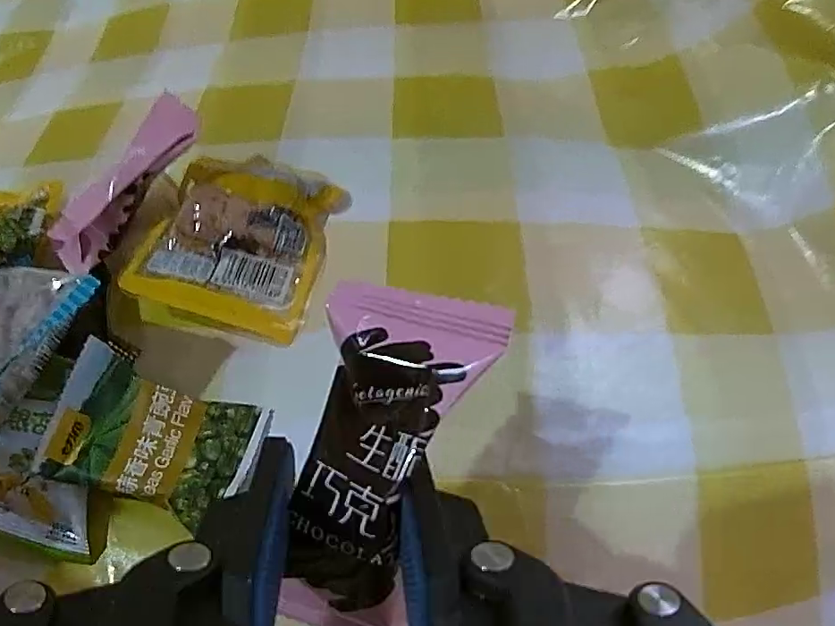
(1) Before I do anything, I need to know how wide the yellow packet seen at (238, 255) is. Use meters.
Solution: 0.070 m
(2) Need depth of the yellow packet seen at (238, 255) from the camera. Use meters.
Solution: 0.218 m
